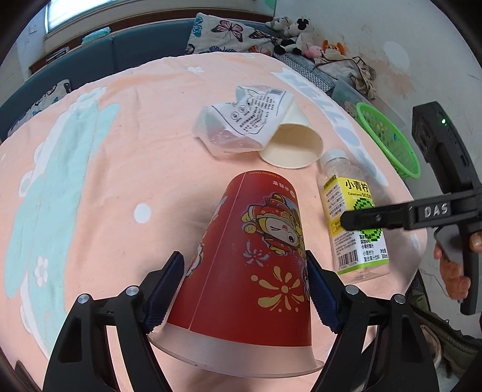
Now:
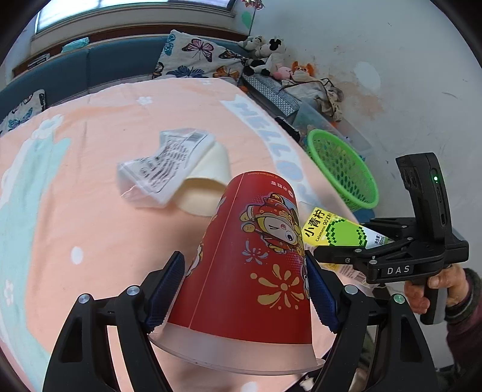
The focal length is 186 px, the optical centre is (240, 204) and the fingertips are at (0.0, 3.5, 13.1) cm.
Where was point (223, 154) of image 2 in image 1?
[300, 110]
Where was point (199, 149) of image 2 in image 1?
[285, 101]
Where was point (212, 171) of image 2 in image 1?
[301, 121]
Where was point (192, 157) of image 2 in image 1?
[281, 107]
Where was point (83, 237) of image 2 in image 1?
[149, 193]
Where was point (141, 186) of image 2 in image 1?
[233, 129]
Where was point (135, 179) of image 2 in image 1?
[226, 122]
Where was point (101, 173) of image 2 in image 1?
[162, 130]
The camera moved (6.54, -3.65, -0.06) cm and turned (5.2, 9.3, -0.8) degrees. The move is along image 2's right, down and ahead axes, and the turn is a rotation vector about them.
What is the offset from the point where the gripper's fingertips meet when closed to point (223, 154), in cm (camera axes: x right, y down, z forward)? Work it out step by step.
Match in image 1: (300, 110)
Lens distortion: too large to triangulate
Depth ≈ 22.8 cm
Right of the camera ≈ -2.2 cm
Down from the camera ≈ -6.4 cm
From the fingertips = (right, down, depth) − fingertips = (-2.2, -6.4, 22.8) − (0.0, 3.5, 13.1) = (-2.2, -9.9, 9.7) cm
Between the fingers? no
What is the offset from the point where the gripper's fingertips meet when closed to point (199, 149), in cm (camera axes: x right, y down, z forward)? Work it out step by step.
Match in image 1: (285, 101)
Lens distortion: too large to triangulate
Depth ≈ 19.6 cm
Right of the camera ≈ -4.5 cm
Down from the camera ≈ -6.1 cm
From the fingertips = (right, down, depth) − fingertips = (-4.5, -6.1, 19.6) − (0.0, 3.5, 13.1) = (-4.5, -9.6, 6.5) cm
Between the fingers? no
